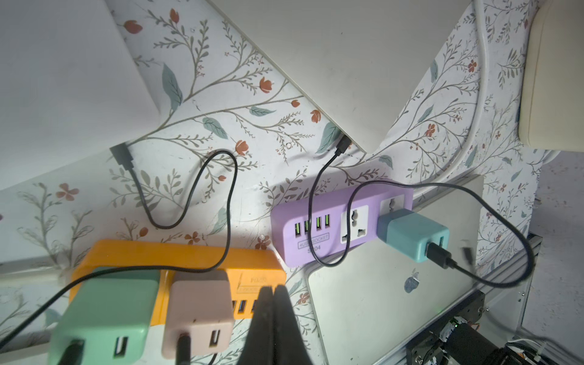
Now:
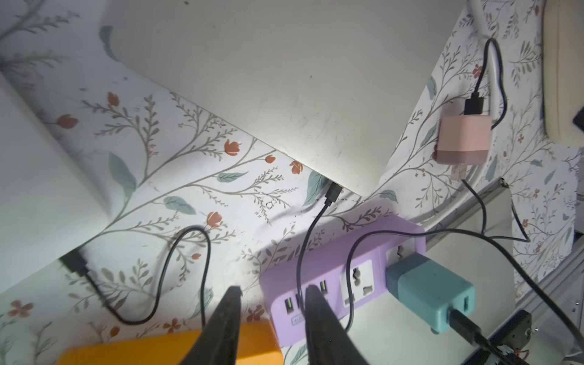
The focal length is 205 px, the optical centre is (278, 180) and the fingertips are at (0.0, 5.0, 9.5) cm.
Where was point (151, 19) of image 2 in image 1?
out of view
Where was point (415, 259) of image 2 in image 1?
[403, 212]
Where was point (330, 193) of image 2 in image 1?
[340, 144]
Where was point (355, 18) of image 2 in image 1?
out of view
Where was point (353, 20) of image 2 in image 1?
out of view
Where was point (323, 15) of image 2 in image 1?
out of view
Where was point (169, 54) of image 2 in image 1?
out of view
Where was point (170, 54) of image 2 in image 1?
out of view
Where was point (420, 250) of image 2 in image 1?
[407, 207]
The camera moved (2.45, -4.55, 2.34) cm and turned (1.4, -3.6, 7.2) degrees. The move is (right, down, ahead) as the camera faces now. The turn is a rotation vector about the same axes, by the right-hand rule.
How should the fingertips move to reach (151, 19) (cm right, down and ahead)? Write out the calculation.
Match in image 1: out of view, so can't triangulate
Depth ≈ 10.7 cm
Right of the camera ≈ -6.7 cm
Down from the camera ≈ -7.9 cm
Offset = (right, down, depth) - fingertips = (-6.7, -7.9, 10.7) - (0.0, 5.0, 9.5) = (-6.7, -12.9, 1.2) cm
Would closing now pinch that exact spot? no
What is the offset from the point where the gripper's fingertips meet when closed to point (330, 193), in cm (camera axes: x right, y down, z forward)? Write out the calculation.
Match in image 1: (340, 144)
Lens distortion: small
With the camera's turn undone = (340, 144) rotated by (-1.4, 3.6, -7.2) degrees = (349, 140)
Disparity in y = 140 - 193 = -53 px
Pixels from centre = 140 - 180 = -40 px
Depth = (focal length · move down - pixels from centre · move ahead) / disparity = (205 · (-4.55) - (-40) · 2.34) / (-53) = (-932.75 - (-93.6)) / (-53) = -839.15 / (-53) = 15.8 cm
Right of the camera = (x - centre x) · depth / focal length = (330 - 278) · 15.8 / 205 = 4.0 cm
Down from the camera = (y - centre y) · depth / focal length = (193 - 180) · 15.8 / 205 = 1.0 cm
Offset = (right, down, depth) - fingertips = (4.0, 1.0, 15.8) - (0.0, 5.0, 9.5) = (4.0, -4.0, 6.3) cm
Would closing now pinch that exact spot? no
